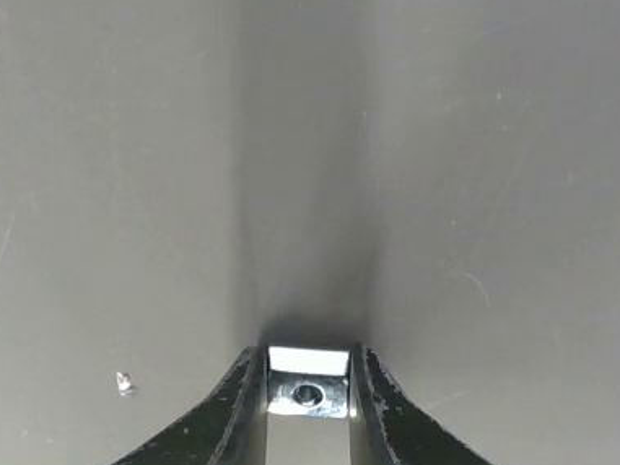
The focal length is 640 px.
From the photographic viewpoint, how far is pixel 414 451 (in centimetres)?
8.3

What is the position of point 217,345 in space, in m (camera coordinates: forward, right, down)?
(0.151, -0.022, 0.027)

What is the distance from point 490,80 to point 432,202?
27 mm

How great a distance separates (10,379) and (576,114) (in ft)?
0.476

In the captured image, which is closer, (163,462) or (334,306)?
(163,462)

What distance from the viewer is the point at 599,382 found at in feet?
0.484

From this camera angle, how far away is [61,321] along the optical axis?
0.497ft

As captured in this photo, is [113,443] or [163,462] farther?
[113,443]

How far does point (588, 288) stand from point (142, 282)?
3.93 inches

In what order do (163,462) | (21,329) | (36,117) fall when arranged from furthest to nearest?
(21,329), (36,117), (163,462)

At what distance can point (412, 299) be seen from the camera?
0.143 metres

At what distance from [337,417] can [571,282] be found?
2.75 inches

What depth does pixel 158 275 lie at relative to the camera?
145 millimetres

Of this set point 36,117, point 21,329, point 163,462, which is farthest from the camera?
point 21,329

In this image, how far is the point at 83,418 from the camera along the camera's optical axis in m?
0.162

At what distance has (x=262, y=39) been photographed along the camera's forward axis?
0.124 meters

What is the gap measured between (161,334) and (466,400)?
0.075m

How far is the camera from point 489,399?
15.1 centimetres

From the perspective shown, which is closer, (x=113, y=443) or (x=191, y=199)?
(x=191, y=199)

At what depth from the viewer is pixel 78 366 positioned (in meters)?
0.156

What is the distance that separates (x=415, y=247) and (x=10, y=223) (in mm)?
89

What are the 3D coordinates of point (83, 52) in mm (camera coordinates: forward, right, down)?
(127, -44, -35)

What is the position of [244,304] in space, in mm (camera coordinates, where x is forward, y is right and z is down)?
(146, -15, 17)
